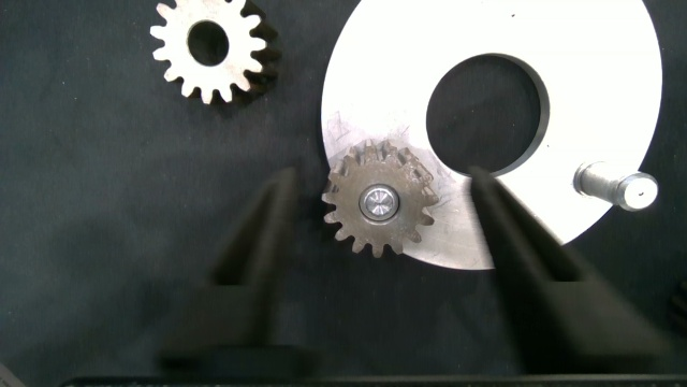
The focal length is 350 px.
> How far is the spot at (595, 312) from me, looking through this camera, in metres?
0.070 metres
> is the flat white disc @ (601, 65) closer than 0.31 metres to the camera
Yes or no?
yes
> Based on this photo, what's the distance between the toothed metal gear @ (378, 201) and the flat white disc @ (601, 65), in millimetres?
104 millimetres
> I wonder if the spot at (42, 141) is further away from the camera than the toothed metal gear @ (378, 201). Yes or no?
yes
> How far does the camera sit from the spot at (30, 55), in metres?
0.152 metres
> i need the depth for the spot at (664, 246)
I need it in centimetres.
16.1 centimetres
